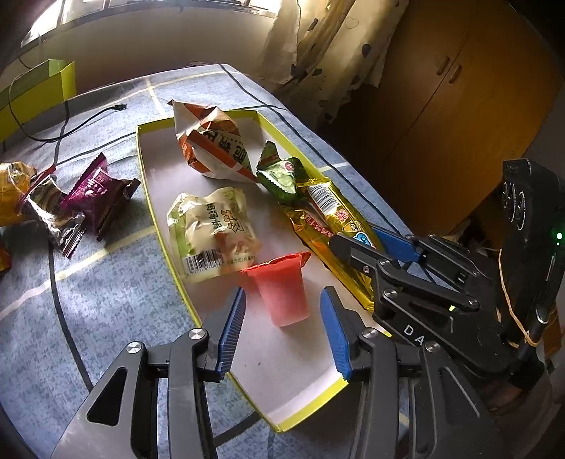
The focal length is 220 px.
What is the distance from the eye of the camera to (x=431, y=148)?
2.059 feet

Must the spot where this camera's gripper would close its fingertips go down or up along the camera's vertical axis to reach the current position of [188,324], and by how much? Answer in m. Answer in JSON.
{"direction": "down", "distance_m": 0.023}

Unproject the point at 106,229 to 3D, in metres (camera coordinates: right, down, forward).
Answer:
(-0.140, -0.006, 0.133)

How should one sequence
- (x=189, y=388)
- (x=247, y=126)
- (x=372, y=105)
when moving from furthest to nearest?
1. (x=372, y=105)
2. (x=247, y=126)
3. (x=189, y=388)

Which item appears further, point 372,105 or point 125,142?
point 372,105

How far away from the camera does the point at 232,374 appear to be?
0.319 feet

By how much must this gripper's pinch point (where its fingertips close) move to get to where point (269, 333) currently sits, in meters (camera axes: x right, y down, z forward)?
(-0.007, 0.033, 0.011)

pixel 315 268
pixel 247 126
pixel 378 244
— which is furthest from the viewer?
pixel 247 126

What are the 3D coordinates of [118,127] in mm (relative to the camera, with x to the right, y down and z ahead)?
(-221, -150, 205)

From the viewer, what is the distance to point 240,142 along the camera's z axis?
172 mm

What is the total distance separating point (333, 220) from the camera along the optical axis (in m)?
0.165

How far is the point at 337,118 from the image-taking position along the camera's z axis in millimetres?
877

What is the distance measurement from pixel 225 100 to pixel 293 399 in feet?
1.282

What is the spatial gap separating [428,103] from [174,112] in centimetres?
85.1

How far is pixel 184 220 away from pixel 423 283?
0.158 meters

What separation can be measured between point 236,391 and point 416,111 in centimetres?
93.9

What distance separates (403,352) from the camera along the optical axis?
66 mm

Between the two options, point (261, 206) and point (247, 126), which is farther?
point (247, 126)

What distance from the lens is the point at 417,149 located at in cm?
67.5

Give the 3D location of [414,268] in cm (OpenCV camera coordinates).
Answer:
(15.8, 3.7, 22.2)

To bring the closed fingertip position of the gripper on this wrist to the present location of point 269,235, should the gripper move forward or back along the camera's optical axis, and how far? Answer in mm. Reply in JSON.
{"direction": "forward", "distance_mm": 53}

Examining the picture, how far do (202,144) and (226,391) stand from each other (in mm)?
172

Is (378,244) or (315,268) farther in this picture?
(315,268)

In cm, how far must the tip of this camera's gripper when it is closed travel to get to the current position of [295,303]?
1.2

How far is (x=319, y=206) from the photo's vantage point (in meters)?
0.176

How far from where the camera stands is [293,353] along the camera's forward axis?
0.138 meters

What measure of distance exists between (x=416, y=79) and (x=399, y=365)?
36.75 inches
